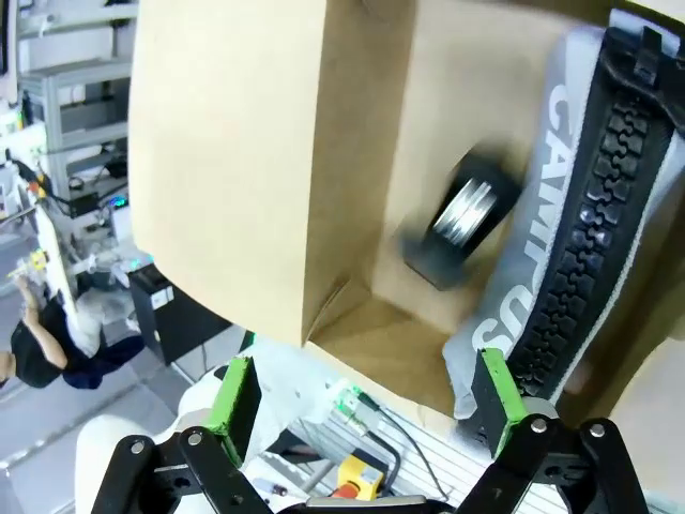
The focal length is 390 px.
closer to camera: the point at column 377, row 487 or the point at column 121, row 327? Answer: The point at column 377, row 487
Is the stapler at column 466, row 218 located more distant from the camera compared to the point at column 219, row 346? Reply YES or NO. Answer: NO
Could you estimate how far the box at column 247, row 162 is from the camera? Roughly is fine. Write numbers in words. Answer: Twenty-one centimetres
Seen from the camera, which is farther off, the point at column 569, row 454 or the point at column 71, row 49? Answer: The point at column 71, row 49
What depth would a depth sensor at the camera report for the point at column 484, row 422? Roughly is fine. Write numbers in words. Answer: Twelve centimetres
I'm wondering how far the box at column 247, row 162 is from the stapler at column 466, row 218. Roughly is fine. Write numbers in words. Answer: Thirteen centimetres
Distance of the point at column 285, row 244 from the lens? Roughly is fine. Write numbers in words. Answer: Twenty-two centimetres
Please give distance of the point at column 219, row 346 from the point at column 71, row 49. Roughly is fine. Write numbers in words. Answer: Two hundred twenty-three centimetres
